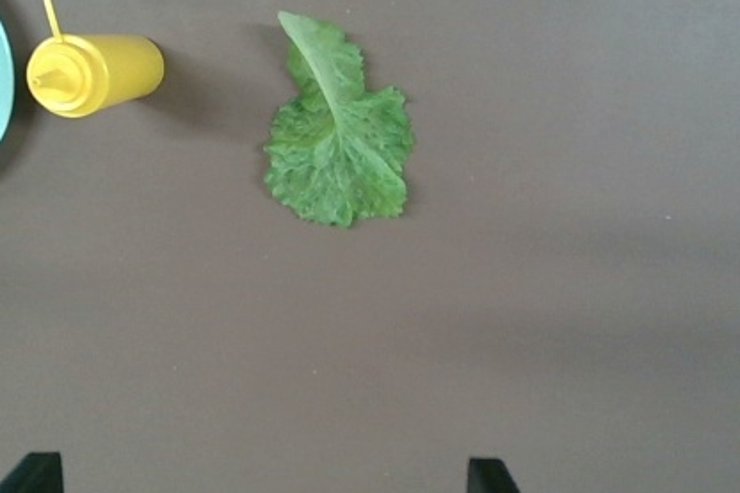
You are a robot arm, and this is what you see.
Should a gripper that must stay clear of the bottle near (96, 73) avoid moving left from the lettuce leaf near (338, 134), as seen by the camera?
Answer: yes
When swapping the bottle near (96, 73) and the lettuce leaf near (338, 134), which object travels toward the left of the frame: the lettuce leaf near (338, 134) or the bottle near (96, 73)?
Answer: the lettuce leaf
